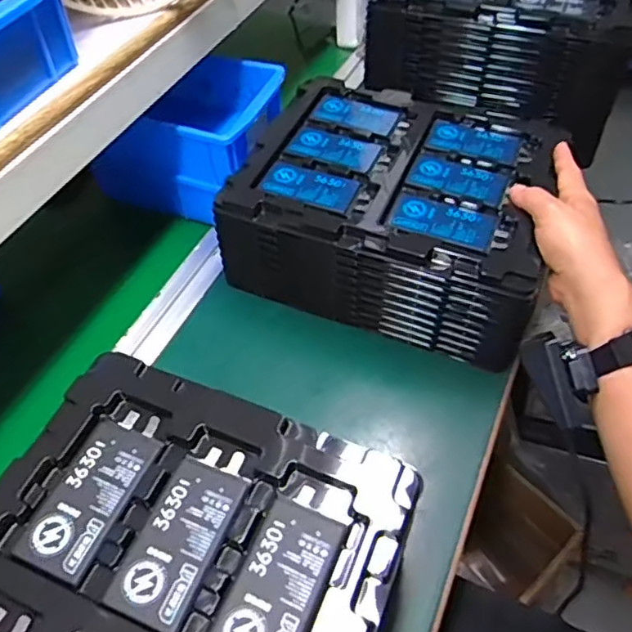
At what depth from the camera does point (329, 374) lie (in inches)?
20.70

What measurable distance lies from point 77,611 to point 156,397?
0.401ft

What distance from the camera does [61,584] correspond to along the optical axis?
30.7 cm

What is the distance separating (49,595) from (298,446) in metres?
0.15

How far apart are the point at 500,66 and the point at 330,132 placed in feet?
0.76

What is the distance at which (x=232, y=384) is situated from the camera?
0.53m

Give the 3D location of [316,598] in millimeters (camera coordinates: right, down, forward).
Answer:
(0, 142, 303)

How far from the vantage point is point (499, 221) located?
19.94 inches

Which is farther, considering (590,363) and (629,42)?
(629,42)

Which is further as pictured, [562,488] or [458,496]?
[562,488]

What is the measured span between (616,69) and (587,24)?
0.199 feet

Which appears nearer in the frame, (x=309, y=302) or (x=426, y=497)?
(x=426, y=497)

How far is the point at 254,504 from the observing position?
13.14 inches

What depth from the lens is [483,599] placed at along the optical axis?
557mm

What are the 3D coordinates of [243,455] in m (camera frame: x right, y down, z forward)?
(-0.042, 0.081, 0.350)

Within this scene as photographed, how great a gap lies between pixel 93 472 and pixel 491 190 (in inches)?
15.48

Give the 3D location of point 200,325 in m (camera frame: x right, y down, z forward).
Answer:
(-0.108, 0.009, 0.564)

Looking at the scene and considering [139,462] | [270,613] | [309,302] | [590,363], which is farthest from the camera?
[309,302]

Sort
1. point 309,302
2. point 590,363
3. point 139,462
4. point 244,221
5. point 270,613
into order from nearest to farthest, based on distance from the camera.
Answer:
point 270,613 → point 139,462 → point 590,363 → point 244,221 → point 309,302

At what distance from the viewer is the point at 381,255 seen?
0.49 metres

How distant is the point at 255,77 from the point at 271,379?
12.71 inches

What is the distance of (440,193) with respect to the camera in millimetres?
523

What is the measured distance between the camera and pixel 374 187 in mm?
529
